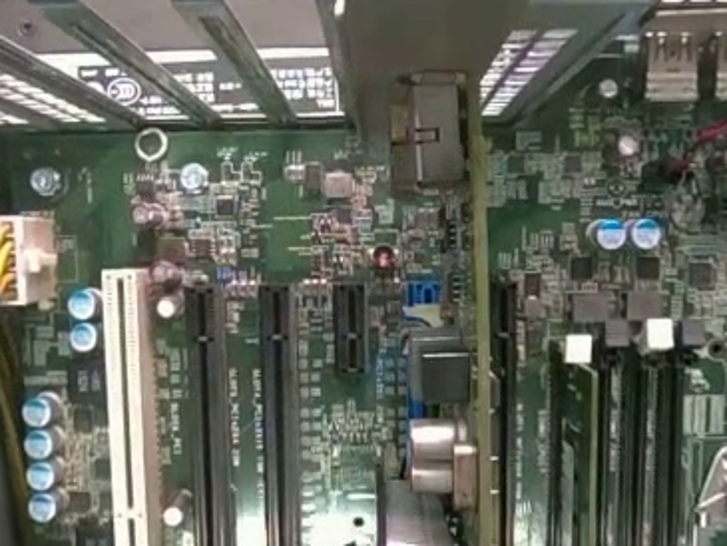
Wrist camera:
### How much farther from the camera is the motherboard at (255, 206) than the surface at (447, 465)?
95 mm farther.

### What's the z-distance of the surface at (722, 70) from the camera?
It's about 201 mm away.

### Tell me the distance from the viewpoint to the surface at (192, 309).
215 mm.

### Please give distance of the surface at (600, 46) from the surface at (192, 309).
The distance is about 127 mm.

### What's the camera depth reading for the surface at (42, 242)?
Roughly 213 mm from the viewpoint.

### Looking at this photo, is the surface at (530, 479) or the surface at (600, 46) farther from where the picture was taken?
That would be the surface at (530, 479).

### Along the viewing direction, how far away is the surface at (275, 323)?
Depth: 216 mm.

